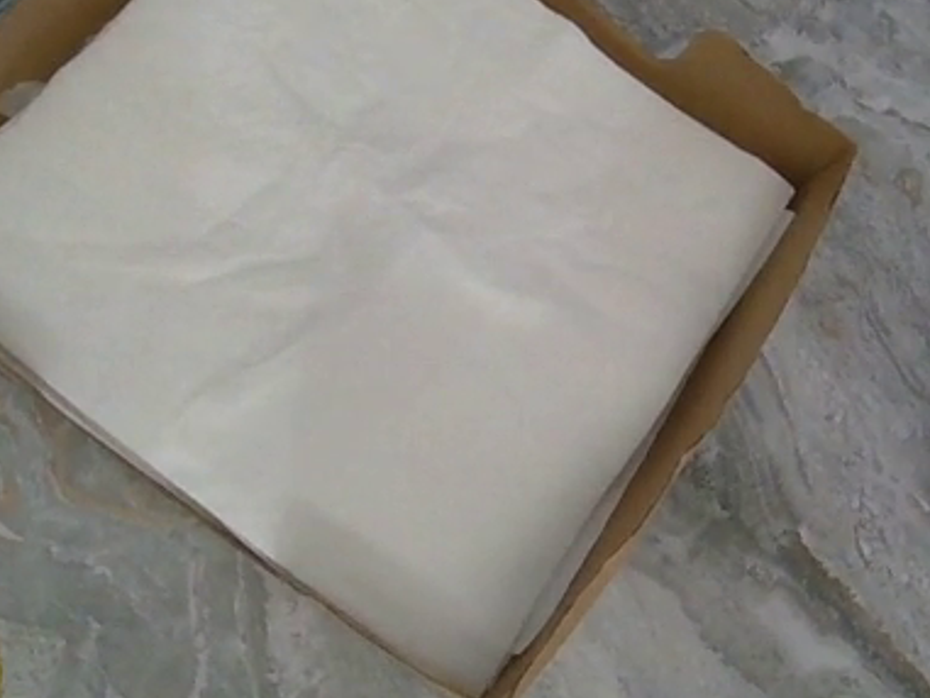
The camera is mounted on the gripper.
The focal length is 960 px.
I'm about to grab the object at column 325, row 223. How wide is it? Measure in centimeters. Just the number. 19.7
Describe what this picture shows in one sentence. A stack of thin white paper-like sheets sits in a shallow brown box on a grey, veined stone-look surface.
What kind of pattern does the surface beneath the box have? It has a marble-like pattern of streaks and veins.
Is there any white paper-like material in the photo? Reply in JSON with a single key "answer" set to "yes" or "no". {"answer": "yes"}
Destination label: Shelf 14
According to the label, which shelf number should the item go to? It should go to shelf 14.
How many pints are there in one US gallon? 8 pints
